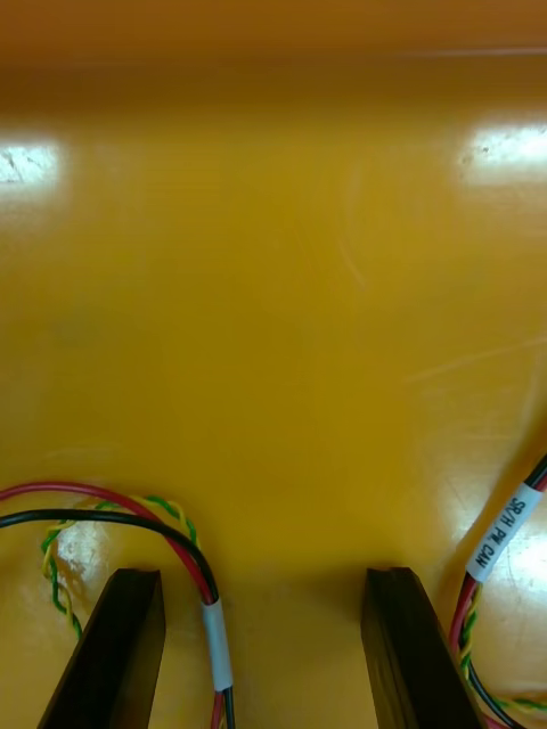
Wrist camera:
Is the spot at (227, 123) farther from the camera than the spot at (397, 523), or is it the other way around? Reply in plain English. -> The spot at (397, 523), by depth.
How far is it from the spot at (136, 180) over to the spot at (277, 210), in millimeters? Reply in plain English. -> approx 26 mm
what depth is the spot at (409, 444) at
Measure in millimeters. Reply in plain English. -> I'd estimate 94 mm.
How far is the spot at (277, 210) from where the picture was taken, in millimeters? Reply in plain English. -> It's roughly 82 mm from the lens.
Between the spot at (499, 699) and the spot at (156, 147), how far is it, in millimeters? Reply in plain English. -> My estimate is 149 mm.
